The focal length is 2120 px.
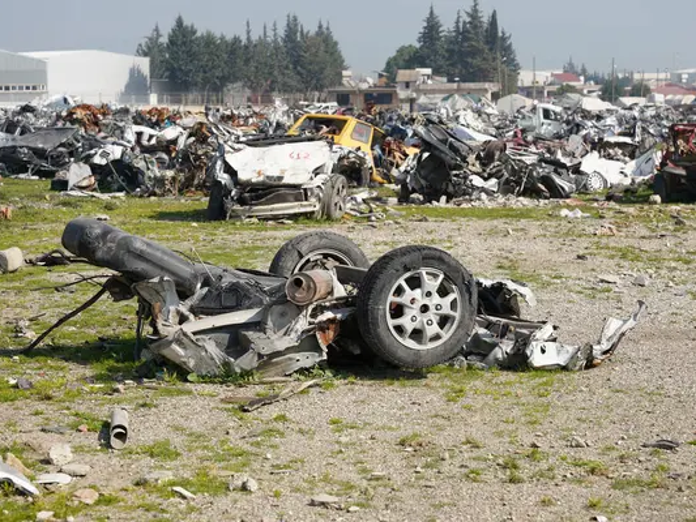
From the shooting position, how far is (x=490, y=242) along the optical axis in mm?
28526

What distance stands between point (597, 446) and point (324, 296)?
10.3 feet

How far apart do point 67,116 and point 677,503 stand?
214 ft

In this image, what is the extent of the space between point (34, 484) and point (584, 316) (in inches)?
379

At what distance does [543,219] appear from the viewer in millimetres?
34209

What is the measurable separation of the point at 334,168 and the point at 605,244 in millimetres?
11348

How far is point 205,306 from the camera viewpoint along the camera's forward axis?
14.4 meters

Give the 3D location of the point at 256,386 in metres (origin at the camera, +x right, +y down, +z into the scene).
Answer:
(-0.59, 0.81, 13.62)

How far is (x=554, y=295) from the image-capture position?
68.1 feet

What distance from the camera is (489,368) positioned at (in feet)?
47.9

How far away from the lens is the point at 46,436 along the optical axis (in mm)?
11428

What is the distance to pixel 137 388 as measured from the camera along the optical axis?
533 inches

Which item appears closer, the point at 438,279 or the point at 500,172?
the point at 438,279

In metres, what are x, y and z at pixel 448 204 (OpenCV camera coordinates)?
(1.84, -1.04, 38.84)

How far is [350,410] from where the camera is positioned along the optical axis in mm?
12672

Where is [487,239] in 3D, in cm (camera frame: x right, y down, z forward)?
(192, -30, 2906)

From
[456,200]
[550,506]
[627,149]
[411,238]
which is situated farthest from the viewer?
[627,149]

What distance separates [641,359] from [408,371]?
1.97m

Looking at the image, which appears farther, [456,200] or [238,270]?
[456,200]

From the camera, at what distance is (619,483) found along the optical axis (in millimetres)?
10168

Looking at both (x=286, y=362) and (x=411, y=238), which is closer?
(x=286, y=362)

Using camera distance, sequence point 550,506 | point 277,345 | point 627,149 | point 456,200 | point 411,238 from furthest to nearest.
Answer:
point 627,149
point 456,200
point 411,238
point 277,345
point 550,506

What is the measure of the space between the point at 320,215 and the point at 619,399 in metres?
19.6
